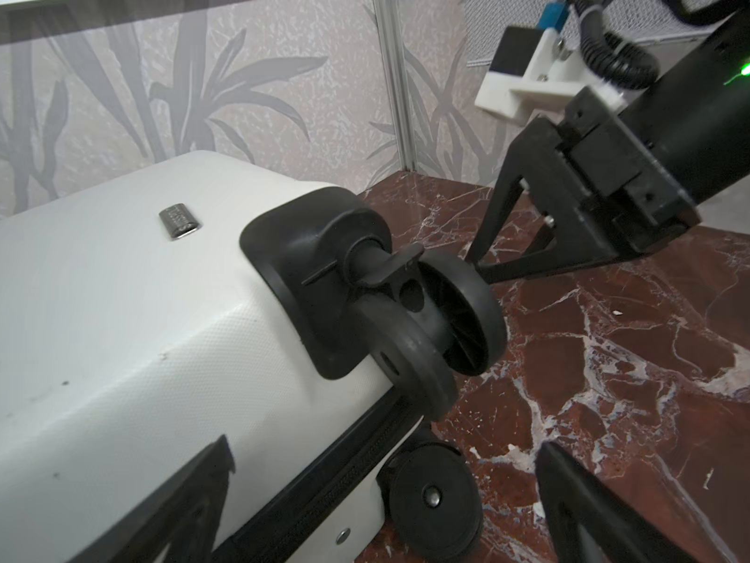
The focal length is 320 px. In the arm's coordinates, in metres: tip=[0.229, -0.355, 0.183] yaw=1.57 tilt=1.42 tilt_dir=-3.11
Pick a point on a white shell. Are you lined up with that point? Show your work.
White shell: pixel (80, 341)
Where the gripper would land if lowered vertically: below the image
Gap right in the image ~ -0.101 m
Gap up in the image ~ 0.033 m
Image right, in the arm's axes = (cos(yaw), sin(yaw)) = (cos(1.57), sin(1.57)) = (0.001, 1.000)
Image up, in the arm's axes = (-sin(yaw), cos(yaw)) = (-1.000, 0.001)
Move = gap right * image right + gap up * image up = -0.101 * (0.001, 1.000) + 0.033 * (-1.000, 0.001) = (-0.033, -0.101) m
Target = tip + move = (0.229, -0.355) + (-0.033, -0.101) = (0.196, -0.456) m
Distance to move = sqrt((-0.033)**2 + (-0.101)**2) = 0.106 m
Lined up (within 0.02 m)? 0.106 >= 0.02, so no
